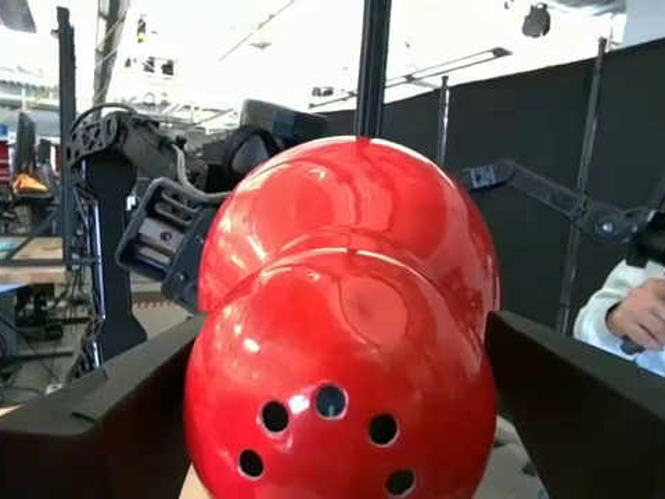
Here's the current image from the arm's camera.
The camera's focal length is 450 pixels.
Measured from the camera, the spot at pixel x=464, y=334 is 7.8 cm away.
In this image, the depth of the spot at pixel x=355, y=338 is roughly 6.9 cm.
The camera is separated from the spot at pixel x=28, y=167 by 301.2 cm.
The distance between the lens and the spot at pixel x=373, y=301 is 7.3 cm.
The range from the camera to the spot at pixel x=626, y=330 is 55.2 cm.
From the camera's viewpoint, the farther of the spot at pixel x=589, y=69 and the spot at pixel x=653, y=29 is the spot at pixel x=653, y=29.
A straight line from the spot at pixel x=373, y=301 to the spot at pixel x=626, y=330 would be 60.0 cm long.
